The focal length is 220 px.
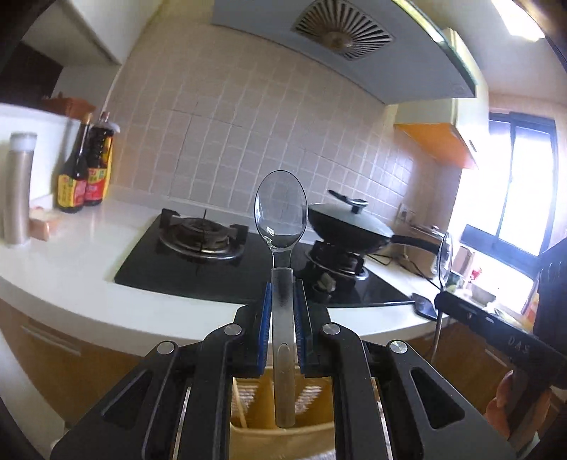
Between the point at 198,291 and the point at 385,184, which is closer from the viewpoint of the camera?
the point at 198,291

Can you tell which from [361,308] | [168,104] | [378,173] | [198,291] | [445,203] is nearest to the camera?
[198,291]

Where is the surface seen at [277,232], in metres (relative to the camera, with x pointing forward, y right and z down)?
(0.152, -0.004, -0.001)

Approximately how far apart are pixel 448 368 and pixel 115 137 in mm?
1611

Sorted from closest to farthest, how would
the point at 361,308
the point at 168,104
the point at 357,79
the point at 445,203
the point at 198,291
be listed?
the point at 198,291, the point at 361,308, the point at 168,104, the point at 357,79, the point at 445,203

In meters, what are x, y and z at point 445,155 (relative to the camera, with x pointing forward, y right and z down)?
(0.945, 0.942, -0.462)

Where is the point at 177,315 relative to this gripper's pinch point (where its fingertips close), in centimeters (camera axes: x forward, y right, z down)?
(12.2, -14.1, 7.4)

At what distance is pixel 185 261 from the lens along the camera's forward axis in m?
0.398

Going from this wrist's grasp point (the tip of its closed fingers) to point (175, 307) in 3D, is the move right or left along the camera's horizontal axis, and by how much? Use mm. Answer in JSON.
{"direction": "left", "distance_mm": 151}

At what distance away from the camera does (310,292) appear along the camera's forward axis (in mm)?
442

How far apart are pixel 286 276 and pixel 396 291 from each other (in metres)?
0.607

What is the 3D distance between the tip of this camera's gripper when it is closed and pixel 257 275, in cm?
32.5

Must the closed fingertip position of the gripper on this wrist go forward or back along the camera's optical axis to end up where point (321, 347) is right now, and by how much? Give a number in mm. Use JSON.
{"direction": "back", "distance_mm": 60}

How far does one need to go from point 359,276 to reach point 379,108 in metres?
0.819

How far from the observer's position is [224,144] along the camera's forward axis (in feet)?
2.321

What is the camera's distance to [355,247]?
1.907 ft

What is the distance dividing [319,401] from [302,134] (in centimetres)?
83.7

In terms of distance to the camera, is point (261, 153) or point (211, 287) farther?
point (261, 153)

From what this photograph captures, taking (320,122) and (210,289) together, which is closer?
(210,289)

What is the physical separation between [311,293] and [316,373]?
1.261 feet

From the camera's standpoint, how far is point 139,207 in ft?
2.025

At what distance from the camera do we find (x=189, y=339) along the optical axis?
0.223 m

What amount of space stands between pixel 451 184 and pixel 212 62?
144.5 centimetres

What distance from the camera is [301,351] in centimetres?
7.0

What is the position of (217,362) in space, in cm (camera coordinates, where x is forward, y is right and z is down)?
(5.9, -2.1, 4.1)

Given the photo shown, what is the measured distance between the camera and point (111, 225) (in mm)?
414

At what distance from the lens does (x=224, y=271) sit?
0.417 metres
